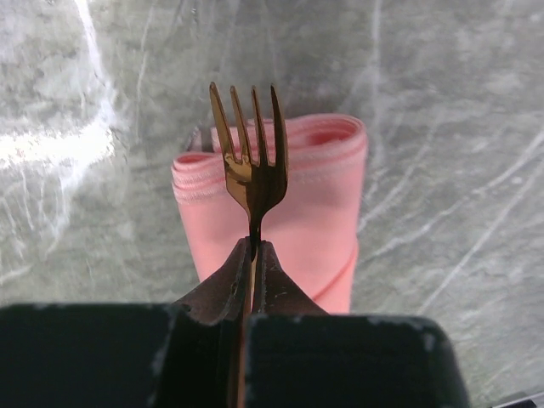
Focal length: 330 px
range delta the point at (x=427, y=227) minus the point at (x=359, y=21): 3 in
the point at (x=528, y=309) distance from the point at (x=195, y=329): 16 in
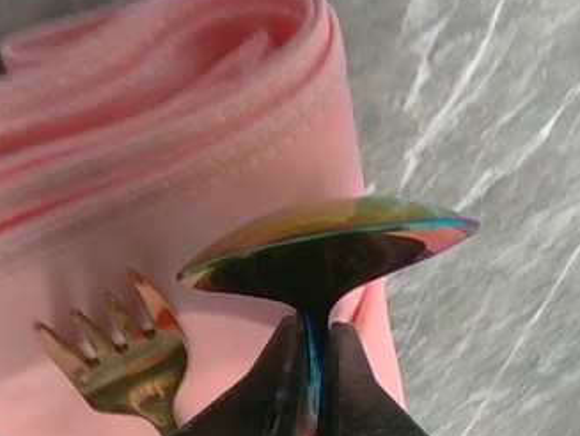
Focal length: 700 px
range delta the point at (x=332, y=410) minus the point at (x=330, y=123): -1 in
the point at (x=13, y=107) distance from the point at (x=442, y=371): 8 in
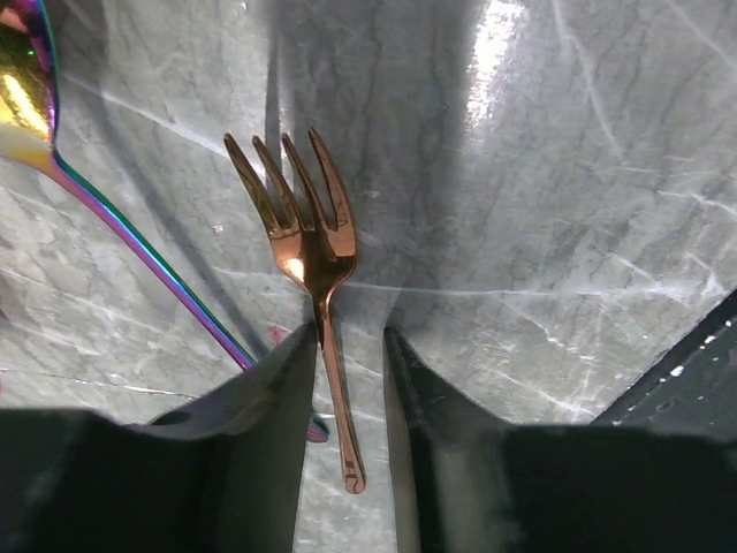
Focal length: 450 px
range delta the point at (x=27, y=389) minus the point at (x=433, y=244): 3 in
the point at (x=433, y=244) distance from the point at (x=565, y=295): 2 in
